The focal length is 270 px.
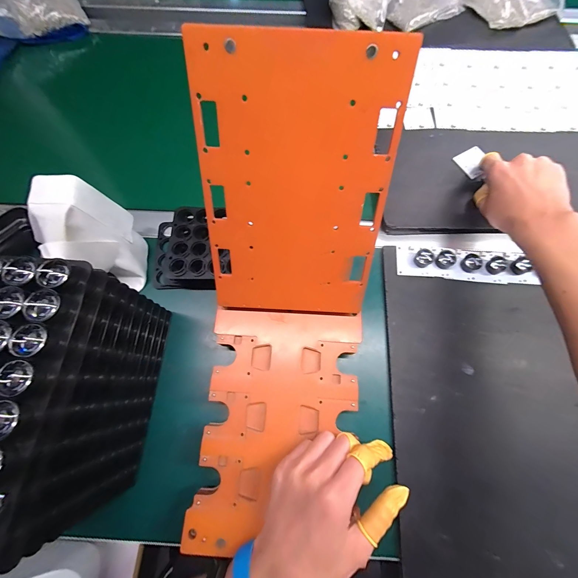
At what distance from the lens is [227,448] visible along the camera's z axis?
0.28 meters

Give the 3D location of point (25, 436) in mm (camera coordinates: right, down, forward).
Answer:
(-163, 91, 167)

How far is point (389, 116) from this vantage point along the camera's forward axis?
42.8 centimetres

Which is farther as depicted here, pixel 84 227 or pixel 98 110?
pixel 98 110

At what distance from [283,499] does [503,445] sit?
0.26 meters

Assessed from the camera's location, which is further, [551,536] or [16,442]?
[551,536]

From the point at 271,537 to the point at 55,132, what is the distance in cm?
91.7

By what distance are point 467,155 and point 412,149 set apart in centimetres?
8.0

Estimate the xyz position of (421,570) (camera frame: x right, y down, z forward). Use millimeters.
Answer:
(128, 271, 259)

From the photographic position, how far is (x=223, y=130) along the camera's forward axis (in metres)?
0.21

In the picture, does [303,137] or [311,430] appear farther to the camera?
[311,430]

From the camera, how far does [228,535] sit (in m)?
0.25

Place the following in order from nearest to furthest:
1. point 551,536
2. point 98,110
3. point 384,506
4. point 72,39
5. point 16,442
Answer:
1. point 16,442
2. point 384,506
3. point 551,536
4. point 72,39
5. point 98,110

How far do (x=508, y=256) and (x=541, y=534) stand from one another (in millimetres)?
308

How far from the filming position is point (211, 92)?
0.651ft

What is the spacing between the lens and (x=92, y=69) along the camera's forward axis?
2.019 ft

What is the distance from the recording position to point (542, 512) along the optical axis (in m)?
0.27

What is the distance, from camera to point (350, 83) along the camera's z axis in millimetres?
194

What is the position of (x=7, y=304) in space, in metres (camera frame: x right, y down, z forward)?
(-0.190, 0.011, 0.182)

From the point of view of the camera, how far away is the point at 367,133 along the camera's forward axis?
0.689 ft

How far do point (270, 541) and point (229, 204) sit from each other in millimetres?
288

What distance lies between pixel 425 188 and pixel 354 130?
0.26m

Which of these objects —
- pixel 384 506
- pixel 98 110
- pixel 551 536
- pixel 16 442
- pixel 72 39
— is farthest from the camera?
pixel 98 110
